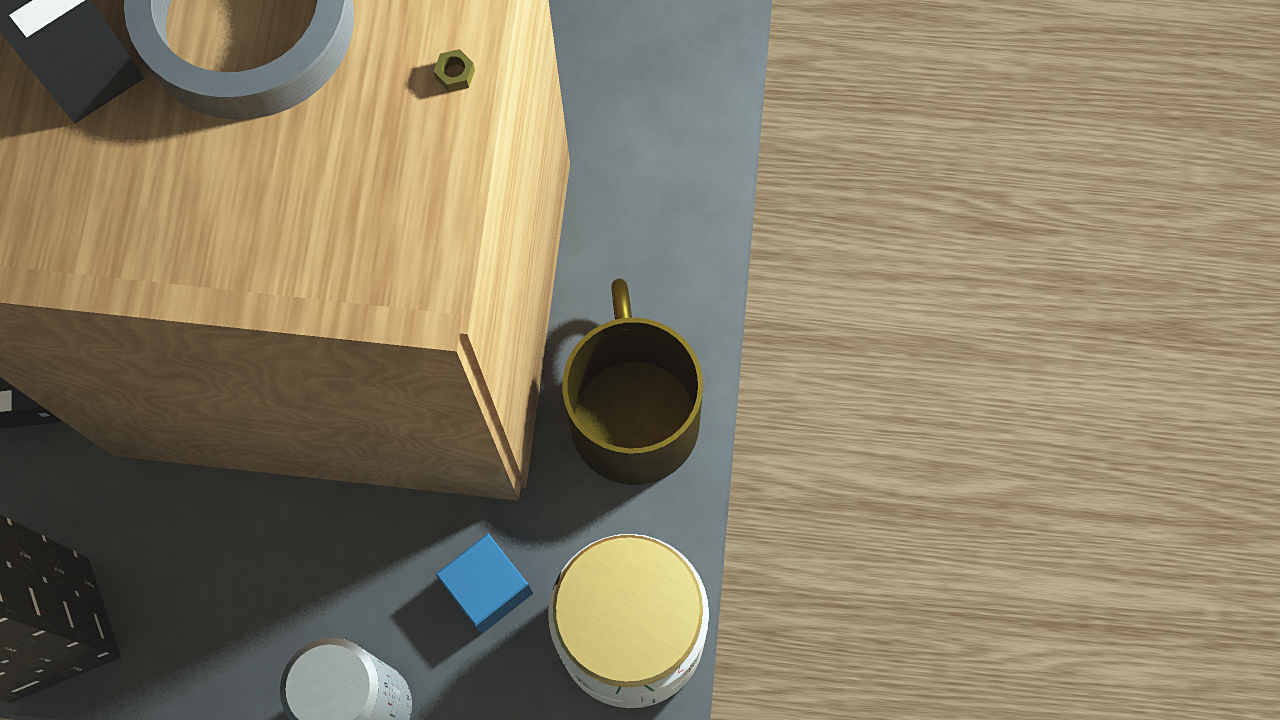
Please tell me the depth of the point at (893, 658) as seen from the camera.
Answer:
70.1 inches
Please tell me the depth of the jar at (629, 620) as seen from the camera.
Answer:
35.9 inches
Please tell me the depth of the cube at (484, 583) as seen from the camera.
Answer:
39.3 inches
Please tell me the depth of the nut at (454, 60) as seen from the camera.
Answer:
30.2 inches
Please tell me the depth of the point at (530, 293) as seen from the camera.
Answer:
37.9 inches
